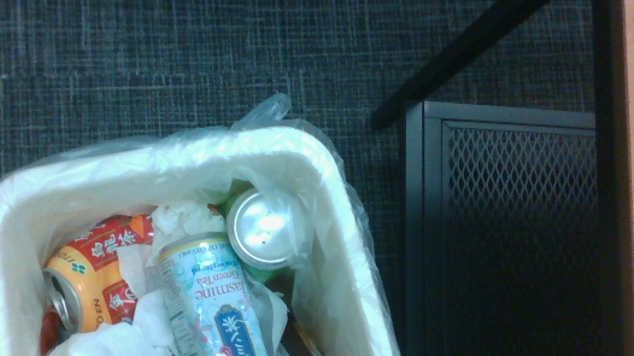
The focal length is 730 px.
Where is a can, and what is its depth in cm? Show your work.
Position in the image: (88, 292)
Edges: (92, 230), (115, 322)
Size in pixels = sqrt((115 - 92)^2 + (322 - 230)^2) = 95 px
Physical size: about 7.2 cm
Depth = focal length * physical size / size in pixels = 730 * 7.2 / 95 = 55.3 cm
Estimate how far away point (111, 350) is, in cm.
51.7
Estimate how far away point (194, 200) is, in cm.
55.7
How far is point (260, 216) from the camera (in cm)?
53.4
